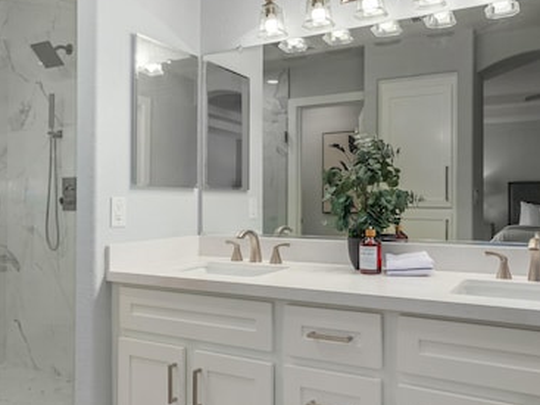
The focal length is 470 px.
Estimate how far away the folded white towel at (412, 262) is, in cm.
180.7
